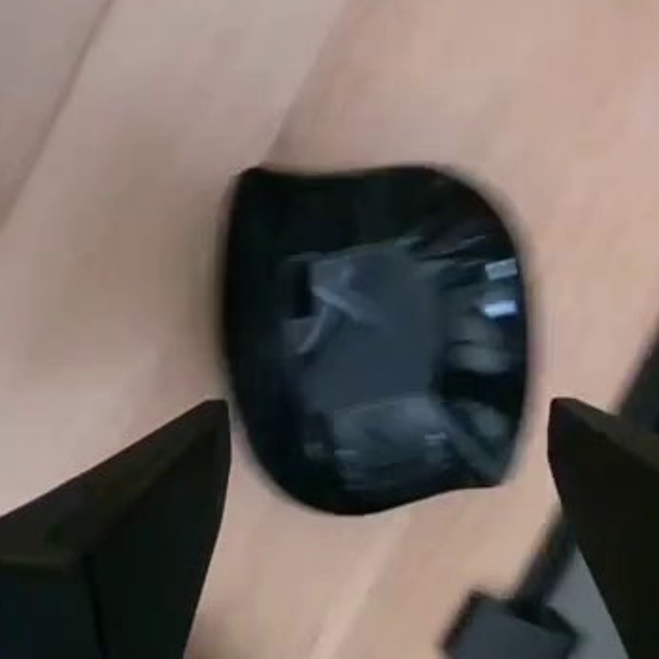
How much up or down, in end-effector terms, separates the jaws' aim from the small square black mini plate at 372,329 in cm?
Up: 0.4cm.
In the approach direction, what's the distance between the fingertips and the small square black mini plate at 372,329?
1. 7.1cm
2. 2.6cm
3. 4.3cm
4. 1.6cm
3
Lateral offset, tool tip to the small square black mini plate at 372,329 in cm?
Left: 0.2cm.
